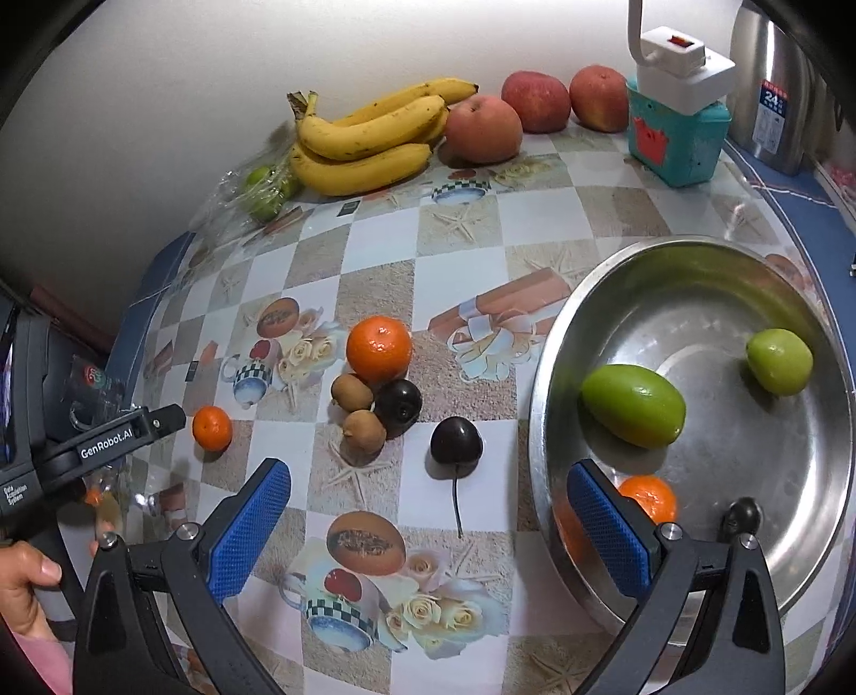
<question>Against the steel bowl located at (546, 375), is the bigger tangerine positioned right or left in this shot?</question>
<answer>left</answer>
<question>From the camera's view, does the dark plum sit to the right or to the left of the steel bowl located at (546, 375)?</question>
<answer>left</answer>
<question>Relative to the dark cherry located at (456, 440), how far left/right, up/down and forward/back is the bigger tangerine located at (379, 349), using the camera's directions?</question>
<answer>42 millimetres left; 47 millimetres up; 23 millimetres forward</answer>
